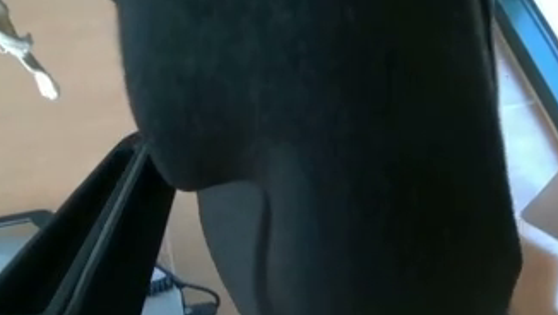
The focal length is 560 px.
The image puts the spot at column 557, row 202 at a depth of 3.5 ft.
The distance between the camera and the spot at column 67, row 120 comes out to 4.4 ft.
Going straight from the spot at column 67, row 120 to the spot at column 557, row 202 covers 3.6 ft.
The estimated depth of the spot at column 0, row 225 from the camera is 3.4 ft.
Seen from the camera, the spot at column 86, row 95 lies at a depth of 4.5 ft.
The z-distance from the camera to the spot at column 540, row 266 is 3.8 ft.
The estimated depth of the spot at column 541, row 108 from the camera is 4.4 ft.
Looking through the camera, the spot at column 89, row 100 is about 4.5 ft away.
